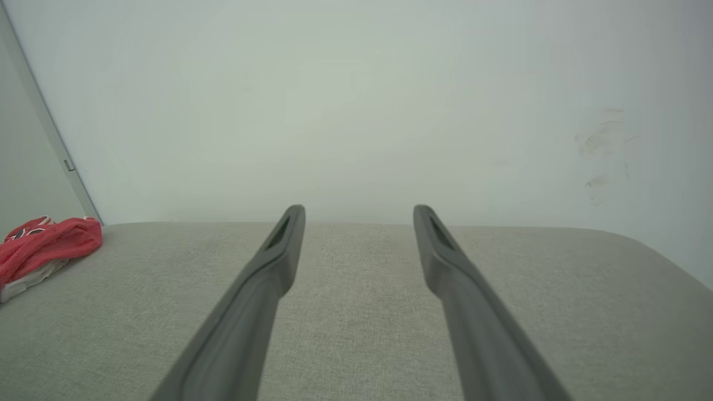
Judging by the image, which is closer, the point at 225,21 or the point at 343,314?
the point at 343,314

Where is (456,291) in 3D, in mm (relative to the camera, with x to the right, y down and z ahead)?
(28, 25, 73)

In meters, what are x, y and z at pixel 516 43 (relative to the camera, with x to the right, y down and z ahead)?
(0.302, -0.289, 0.494)

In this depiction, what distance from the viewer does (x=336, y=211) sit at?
0.699 m

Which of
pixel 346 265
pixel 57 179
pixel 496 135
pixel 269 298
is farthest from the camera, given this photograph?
pixel 57 179

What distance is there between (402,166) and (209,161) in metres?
0.504

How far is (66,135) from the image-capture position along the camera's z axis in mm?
776

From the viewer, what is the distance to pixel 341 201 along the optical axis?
27.02 inches

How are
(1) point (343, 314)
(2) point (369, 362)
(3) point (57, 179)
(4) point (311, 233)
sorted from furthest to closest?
(3) point (57, 179)
(4) point (311, 233)
(1) point (343, 314)
(2) point (369, 362)

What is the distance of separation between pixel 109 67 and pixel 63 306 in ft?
2.059

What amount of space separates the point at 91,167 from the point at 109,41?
1.307 feet

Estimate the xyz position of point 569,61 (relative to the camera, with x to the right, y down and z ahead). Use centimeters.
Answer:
(40.0, -25.4, 48.8)

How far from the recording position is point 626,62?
468mm

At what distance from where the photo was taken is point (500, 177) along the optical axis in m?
0.593

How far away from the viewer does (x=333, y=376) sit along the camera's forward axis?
231 mm

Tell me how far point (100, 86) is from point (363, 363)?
3.054 ft

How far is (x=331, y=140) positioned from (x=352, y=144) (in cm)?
5.1

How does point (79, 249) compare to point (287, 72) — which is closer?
point (79, 249)

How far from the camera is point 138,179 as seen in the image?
0.787 m

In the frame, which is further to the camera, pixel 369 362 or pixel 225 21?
pixel 225 21

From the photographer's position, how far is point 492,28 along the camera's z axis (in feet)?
1.616

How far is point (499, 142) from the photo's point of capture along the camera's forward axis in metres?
0.566

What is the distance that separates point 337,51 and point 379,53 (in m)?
0.087
